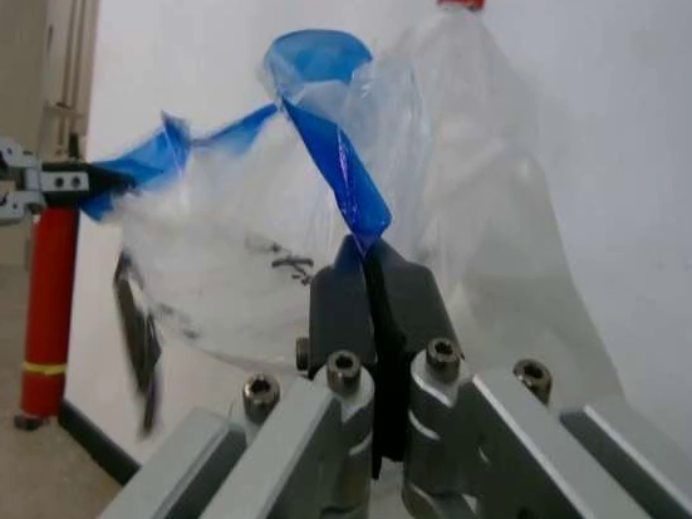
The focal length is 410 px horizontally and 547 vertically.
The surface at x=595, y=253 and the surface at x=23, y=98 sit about 215.2 centimetres from each other.
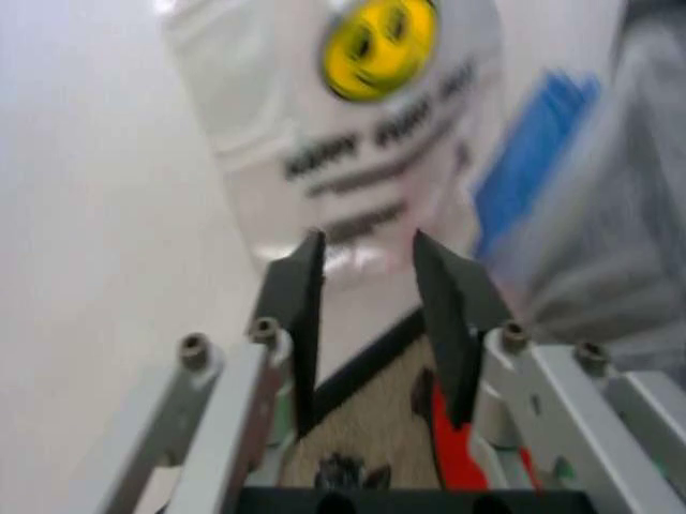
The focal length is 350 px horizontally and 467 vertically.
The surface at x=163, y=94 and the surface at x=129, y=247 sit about 10.3 centimetres from each other.
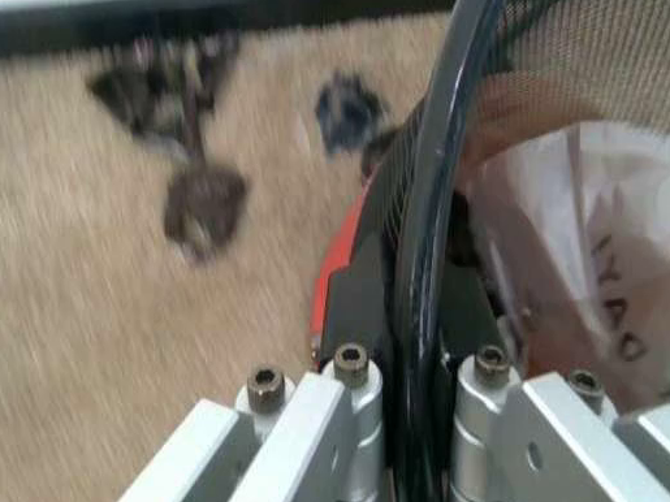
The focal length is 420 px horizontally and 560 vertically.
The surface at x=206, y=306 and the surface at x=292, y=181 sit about 11.2 centimetres from each other.
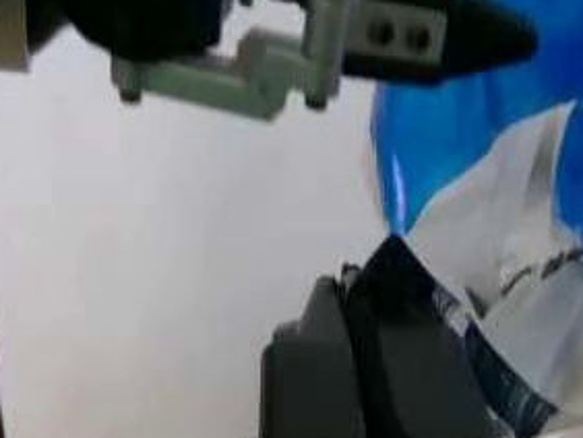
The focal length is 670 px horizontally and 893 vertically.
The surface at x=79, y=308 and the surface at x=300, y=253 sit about 30.5 centimetres from each other.
